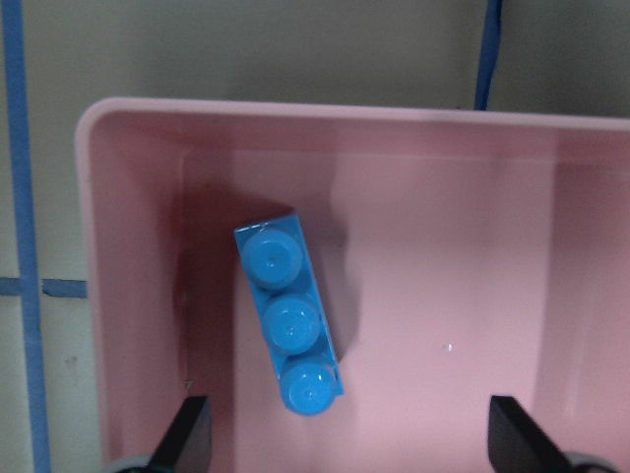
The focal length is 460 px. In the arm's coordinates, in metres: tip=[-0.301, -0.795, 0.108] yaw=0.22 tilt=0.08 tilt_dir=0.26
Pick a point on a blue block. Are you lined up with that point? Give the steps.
Blue block: at (272, 245)
Going straight down, the gripper lands at: (333, 342)
Gap right in the image ≈ -0.027 m
Gap up in the image ≈ 0.051 m
Image right, in the arm's axes = (cos(yaw), sin(yaw)) = (cos(0.22), sin(0.22)) = (0.976, 0.218)
Image up, in the arm's axes = (-sin(yaw), cos(yaw)) = (-0.218, 0.976)
Move = gap right · image right + gap up · image up = -0.027 · (0.976, 0.218) + 0.051 · (-0.218, 0.976) = (-0.037, 0.044) m
Target = tip + move = (-0.301, -0.795) + (-0.037, 0.044) = (-0.338, -0.751) m
Distance to move = √((-0.037)² + 0.044²) = 0.057 m
Lined up (within 0.02 m)? 0.057 ≥ 0.02, so no
